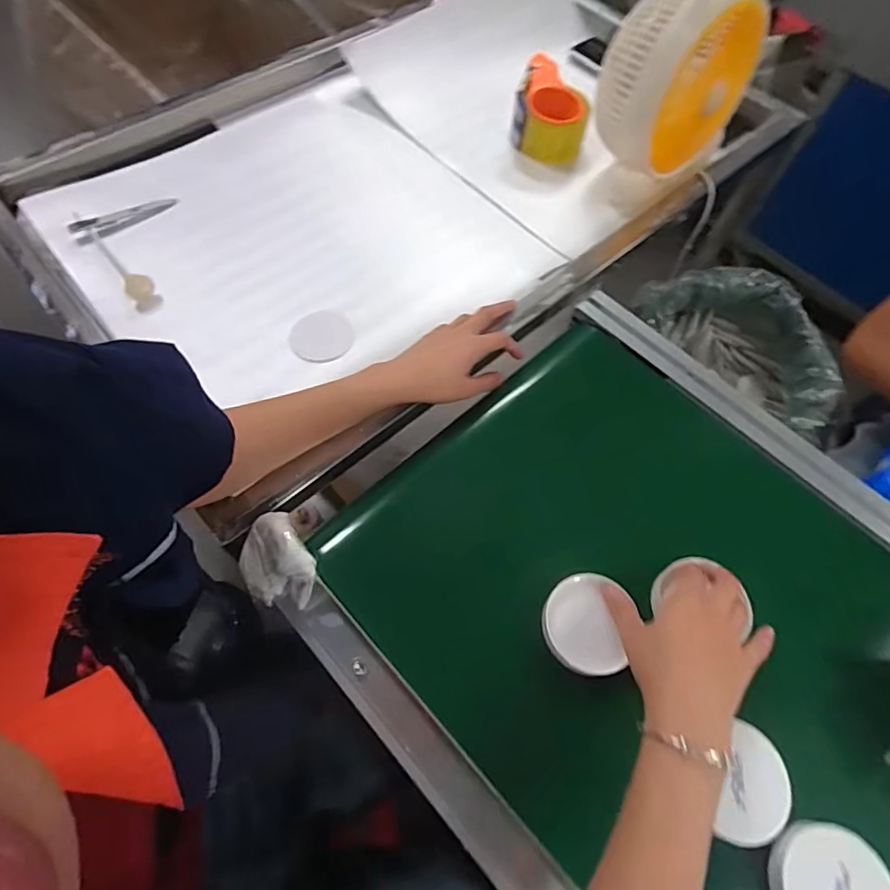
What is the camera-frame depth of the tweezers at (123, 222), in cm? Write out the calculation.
Edges: (72, 236), (177, 199)
Physical size across the line of sight ≈ 14.0 cm
Apparent size = √((177 - 72)² + (236 - 199)²) = 111 px
Focal length ≈ 540 px
Depth = focal length · physical size / apparent size = 540 · 14.0 / 111 = 68.1 cm
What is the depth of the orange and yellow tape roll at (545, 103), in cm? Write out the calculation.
Edges: (548, 56), (549, 166)
Physical size across the line of sight ≈ 16.0 cm
Apparent size = √((549 - 548)² + (166 - 56)²) = 110 px
Depth = focal length · physical size / apparent size = 540 · 16.0 / 110 = 78.5 cm
